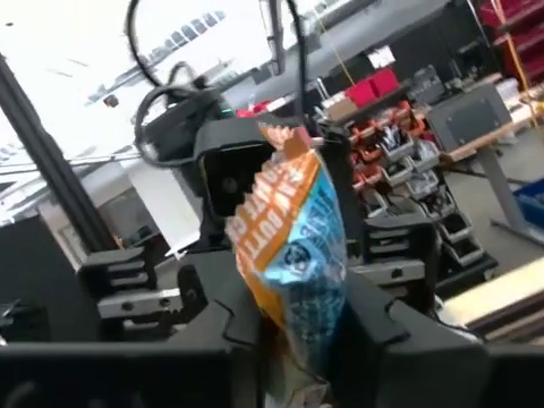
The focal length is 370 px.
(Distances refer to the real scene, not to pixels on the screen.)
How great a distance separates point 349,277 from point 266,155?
111mm

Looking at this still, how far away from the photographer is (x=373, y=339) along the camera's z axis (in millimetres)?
62

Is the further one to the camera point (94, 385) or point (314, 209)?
point (314, 209)

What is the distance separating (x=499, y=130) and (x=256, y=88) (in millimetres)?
3371

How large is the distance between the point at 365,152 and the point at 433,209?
52.1 cm

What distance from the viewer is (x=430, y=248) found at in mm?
193

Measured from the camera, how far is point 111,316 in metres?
0.190

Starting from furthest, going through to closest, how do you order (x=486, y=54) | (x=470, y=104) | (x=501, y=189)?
(x=486, y=54)
(x=501, y=189)
(x=470, y=104)

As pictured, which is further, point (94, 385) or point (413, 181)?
point (413, 181)

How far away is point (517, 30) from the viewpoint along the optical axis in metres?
4.175

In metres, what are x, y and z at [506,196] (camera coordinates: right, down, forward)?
(1.514, -0.047, 2.428)

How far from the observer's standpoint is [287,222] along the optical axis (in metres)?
0.071

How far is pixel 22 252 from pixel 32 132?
2.477 m

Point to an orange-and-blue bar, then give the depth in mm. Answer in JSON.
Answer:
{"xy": [296, 245], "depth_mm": 69}

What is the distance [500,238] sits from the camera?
8.034 feet

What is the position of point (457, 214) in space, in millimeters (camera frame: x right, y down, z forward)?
(1082, 64, 2187)

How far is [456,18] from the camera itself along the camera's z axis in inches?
174.24

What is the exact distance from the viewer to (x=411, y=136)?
212.1 centimetres
